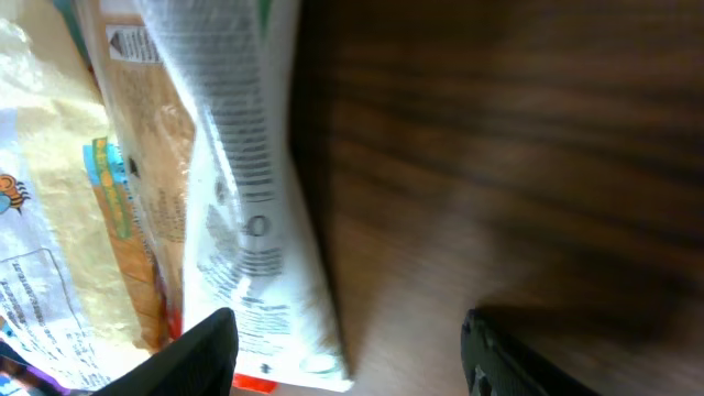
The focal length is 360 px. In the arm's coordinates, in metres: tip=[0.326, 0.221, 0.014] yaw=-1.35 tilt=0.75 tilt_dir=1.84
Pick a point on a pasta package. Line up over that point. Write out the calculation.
Pasta package: pixel (79, 296)
Spot straight below the gripper: (401, 284)
Offset right in the image ≈ -0.122 m
Offset up in the image ≈ -0.036 m
Image right, in the arm's axes = (cos(yaw), sin(yaw)) = (cos(-1.35), sin(-1.35)) = (0.219, -0.976)
Image up, in the arm's axes = (-sin(yaw), cos(yaw)) = (0.976, 0.219)
Move = offset right * image right + offset up * image up = -0.122 * (0.219, -0.976) + (-0.036) * (0.976, 0.219) = (-0.062, 0.111) m
Goal = tip + move = (0.326, 0.221) + (-0.062, 0.111) = (0.264, 0.332) m
Distance to move = sqrt((-0.062)^2 + 0.111^2) = 0.127 m
Lined up already (within 0.02 m)? 0.127 >= 0.02, so no
